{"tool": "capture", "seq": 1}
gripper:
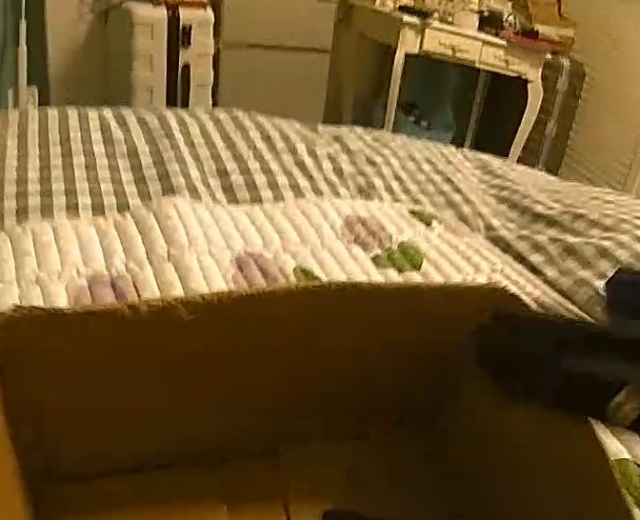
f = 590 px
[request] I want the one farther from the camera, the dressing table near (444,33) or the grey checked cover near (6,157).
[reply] dressing table
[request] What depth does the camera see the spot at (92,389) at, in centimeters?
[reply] 20.3
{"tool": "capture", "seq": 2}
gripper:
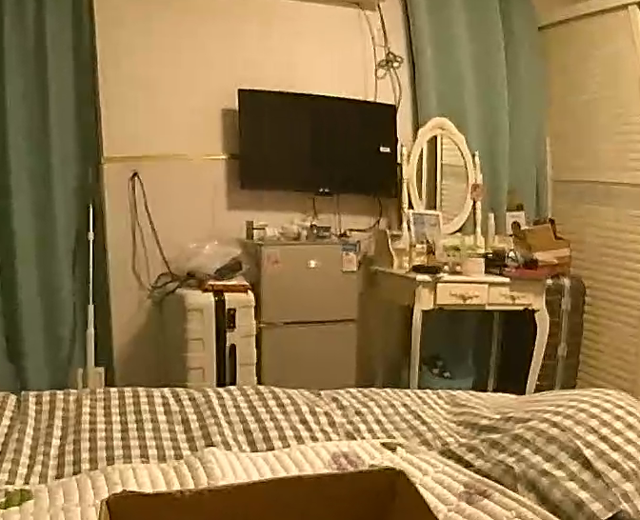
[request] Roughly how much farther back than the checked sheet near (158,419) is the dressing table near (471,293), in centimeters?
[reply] 174.8
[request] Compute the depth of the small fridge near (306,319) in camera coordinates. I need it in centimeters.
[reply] 224.3
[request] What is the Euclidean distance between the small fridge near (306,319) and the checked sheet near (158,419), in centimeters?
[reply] 158.6
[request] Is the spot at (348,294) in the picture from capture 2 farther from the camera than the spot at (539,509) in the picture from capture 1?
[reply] Yep.
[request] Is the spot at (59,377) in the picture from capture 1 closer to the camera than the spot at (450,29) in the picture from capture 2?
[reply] Yep.
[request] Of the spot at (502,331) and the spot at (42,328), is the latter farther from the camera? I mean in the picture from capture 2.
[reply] Nope.
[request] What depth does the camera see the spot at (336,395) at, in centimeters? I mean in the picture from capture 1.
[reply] 26.2
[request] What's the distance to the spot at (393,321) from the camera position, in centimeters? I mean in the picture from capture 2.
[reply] 250.6
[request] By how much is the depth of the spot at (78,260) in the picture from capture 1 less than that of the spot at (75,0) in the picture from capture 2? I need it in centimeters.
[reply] 190.5
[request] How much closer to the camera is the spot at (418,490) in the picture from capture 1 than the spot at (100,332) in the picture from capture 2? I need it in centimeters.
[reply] 203.0
